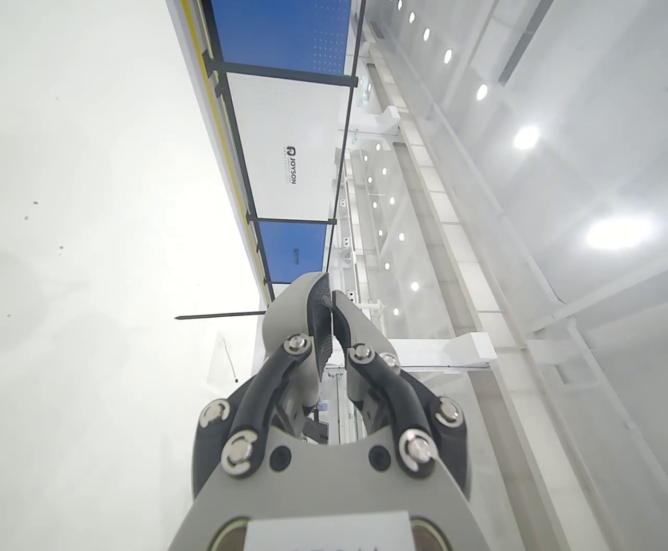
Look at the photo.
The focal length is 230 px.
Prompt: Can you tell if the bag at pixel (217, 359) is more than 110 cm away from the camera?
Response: no

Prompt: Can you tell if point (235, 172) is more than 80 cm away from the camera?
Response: yes

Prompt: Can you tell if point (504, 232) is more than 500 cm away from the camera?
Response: no

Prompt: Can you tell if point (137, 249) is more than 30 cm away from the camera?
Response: no

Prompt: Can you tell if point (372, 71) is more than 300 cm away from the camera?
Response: yes

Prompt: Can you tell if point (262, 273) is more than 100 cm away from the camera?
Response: yes

